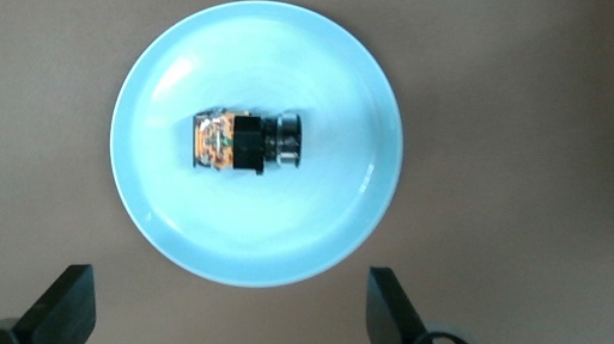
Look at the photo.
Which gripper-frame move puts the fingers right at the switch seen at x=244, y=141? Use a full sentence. To touch the switch seen at x=244, y=141, the robot must shift its gripper 0.001 m to the right, 0.037 m up and 0.123 m forward.
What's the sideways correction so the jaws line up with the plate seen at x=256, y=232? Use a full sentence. Relative to the jaws, the side-to-side position of the plate seen at x=256, y=232 is 0.008 m to the right.
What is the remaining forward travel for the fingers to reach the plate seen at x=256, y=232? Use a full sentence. Measured along the approach axis, the fingertips are short of the plate seen at x=256, y=232 by 0.153 m.
